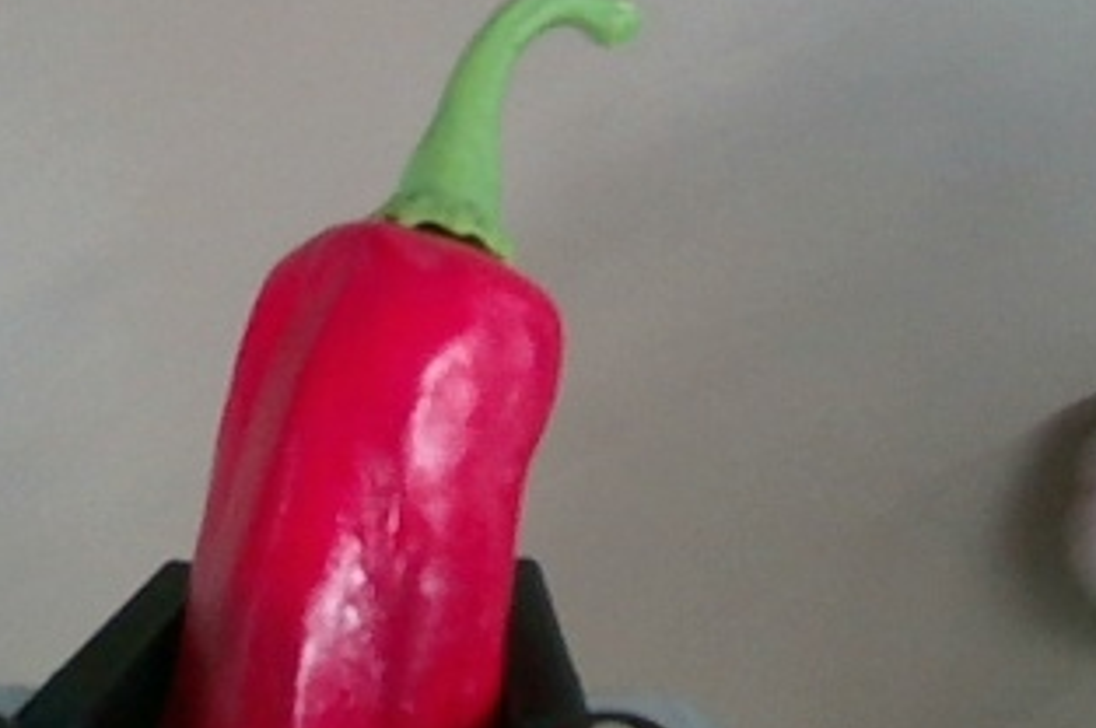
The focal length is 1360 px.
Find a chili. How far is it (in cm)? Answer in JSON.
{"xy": [348, 540], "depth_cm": 11.9}
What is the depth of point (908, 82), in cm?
42.2
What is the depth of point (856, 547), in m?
0.422
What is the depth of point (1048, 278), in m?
0.427
